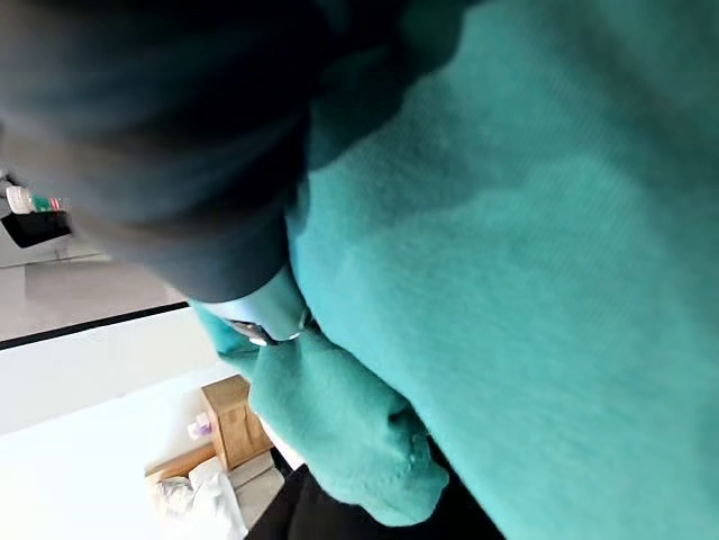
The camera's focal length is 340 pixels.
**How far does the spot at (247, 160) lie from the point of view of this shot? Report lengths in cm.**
around 5.3 centimetres

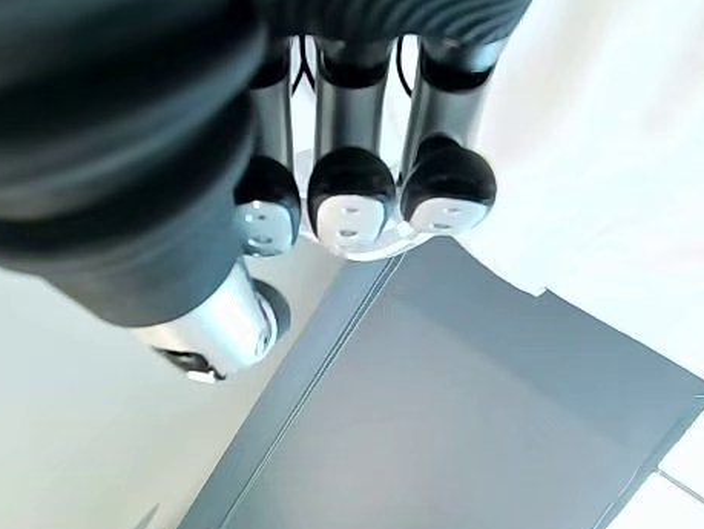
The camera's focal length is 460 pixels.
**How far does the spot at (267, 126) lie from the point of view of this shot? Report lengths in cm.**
around 11.8 centimetres

